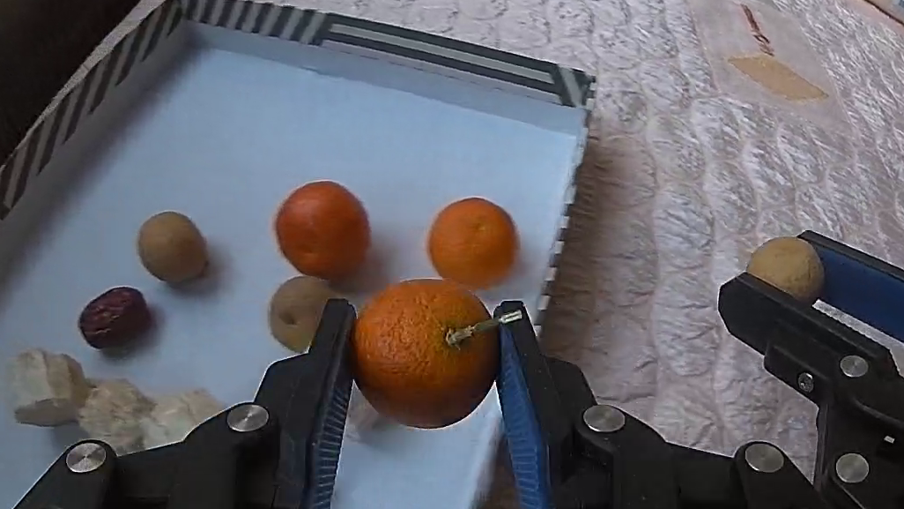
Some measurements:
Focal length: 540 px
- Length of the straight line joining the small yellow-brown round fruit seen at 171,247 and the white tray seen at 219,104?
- 0.099 m
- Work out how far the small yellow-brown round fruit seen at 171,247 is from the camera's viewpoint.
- 0.180 m
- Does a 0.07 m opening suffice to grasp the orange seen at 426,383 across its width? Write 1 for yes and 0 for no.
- 1
